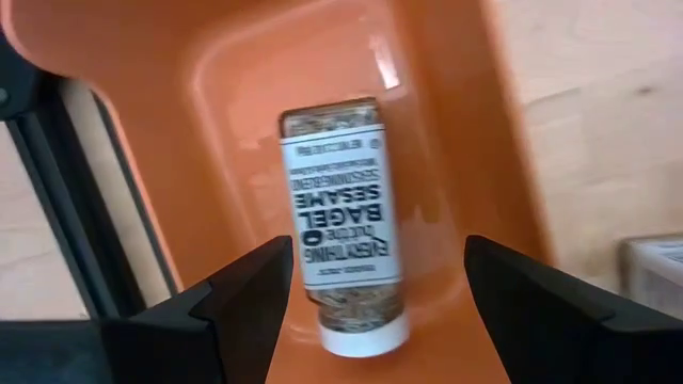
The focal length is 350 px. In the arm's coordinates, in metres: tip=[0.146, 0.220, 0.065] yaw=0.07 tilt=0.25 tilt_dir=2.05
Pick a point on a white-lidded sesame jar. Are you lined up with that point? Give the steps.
White-lidded sesame jar: at (342, 218)
Going straight down, the gripper lands at: (377, 235)
Gap right in the picture ≈ -0.015 m
Gap up in the picture ≈ 0.007 m
Picture right, in the arm's axes = (cos(yaw), sin(yaw)) = (cos(0.07), sin(0.07)) = (0.998, 0.070)
Picture up, in the arm's axes = (-sin(yaw), cos(yaw)) = (-0.070, 0.998)
Move = gap right · picture right + gap up · picture up = -0.015 · (0.998, 0.070) + 0.007 · (-0.070, 0.998) = (-0.015, 0.006) m
Goal = tip + move = (0.146, 0.220) + (-0.015, 0.006) = (0.131, 0.226) m
Distance to move = √((-0.015)² + 0.006²) = 0.016 m
Lined up (within 0.02 m)? 0.016 < 0.02, so yes
